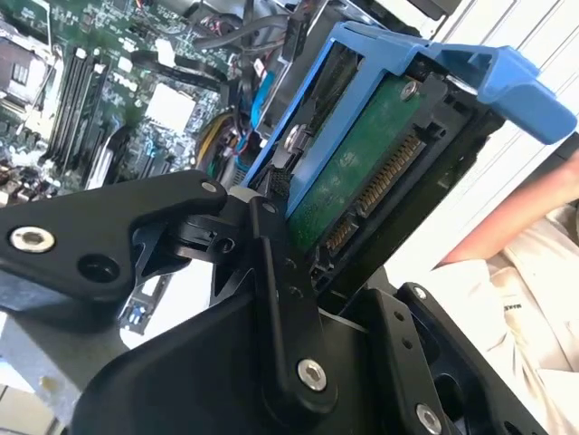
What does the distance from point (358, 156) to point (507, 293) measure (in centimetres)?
66.4

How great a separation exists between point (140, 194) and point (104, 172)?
13.04 inches

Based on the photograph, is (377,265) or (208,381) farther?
(377,265)

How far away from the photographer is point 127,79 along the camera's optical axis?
0.392 m

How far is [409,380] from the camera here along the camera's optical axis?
75 mm

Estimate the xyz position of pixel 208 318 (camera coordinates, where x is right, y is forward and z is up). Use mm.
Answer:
(-16, 73, -21)

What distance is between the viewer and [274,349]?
0.066 metres

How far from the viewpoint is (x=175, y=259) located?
10.4 cm

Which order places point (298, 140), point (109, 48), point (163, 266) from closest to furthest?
point (163, 266)
point (298, 140)
point (109, 48)

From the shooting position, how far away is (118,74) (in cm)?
38.9

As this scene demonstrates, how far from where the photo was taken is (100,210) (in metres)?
0.077

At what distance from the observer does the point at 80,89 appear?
1.246ft

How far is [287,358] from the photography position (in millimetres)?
64

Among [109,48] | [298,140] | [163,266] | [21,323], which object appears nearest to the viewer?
[21,323]

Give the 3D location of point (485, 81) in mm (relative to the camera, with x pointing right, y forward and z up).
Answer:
(42, 75, 29)

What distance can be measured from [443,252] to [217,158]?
1.207 feet

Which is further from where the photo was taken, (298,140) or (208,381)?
(298,140)

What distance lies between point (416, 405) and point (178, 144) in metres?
0.413

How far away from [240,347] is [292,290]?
18 mm

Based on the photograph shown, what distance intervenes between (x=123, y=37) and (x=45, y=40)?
0.081 meters

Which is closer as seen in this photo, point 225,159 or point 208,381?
point 208,381

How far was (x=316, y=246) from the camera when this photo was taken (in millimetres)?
108

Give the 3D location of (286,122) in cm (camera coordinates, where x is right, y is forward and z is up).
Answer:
(-0.1, 17.2, 4.5)
